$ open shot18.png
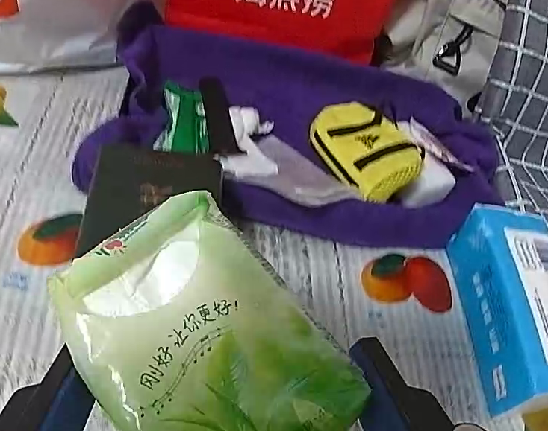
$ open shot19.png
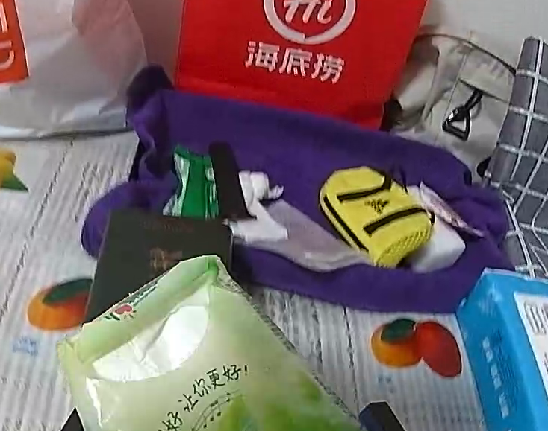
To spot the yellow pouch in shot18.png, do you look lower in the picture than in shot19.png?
no
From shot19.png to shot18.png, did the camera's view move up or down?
down
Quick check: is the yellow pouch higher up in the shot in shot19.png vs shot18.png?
no
